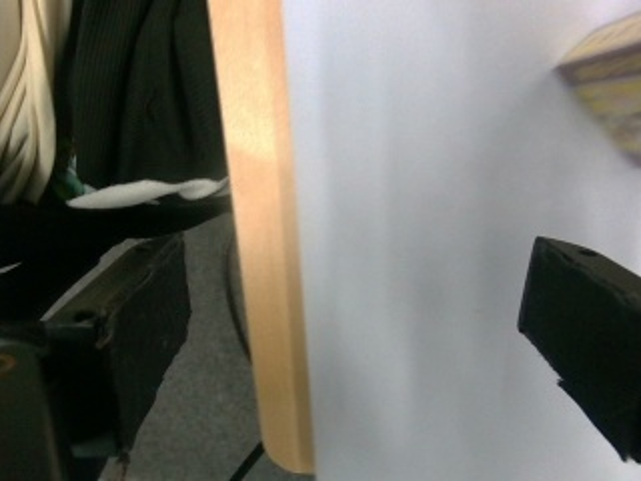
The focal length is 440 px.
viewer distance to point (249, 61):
20.9 centimetres.
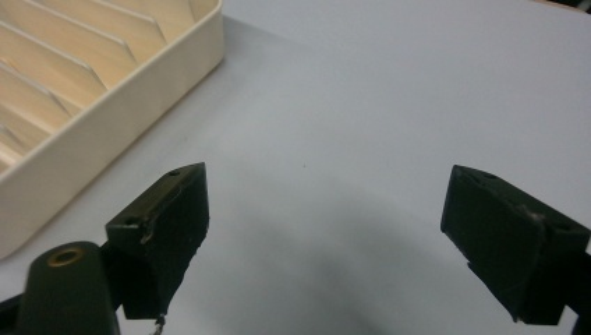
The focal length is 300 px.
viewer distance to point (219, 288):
16.1 centimetres.
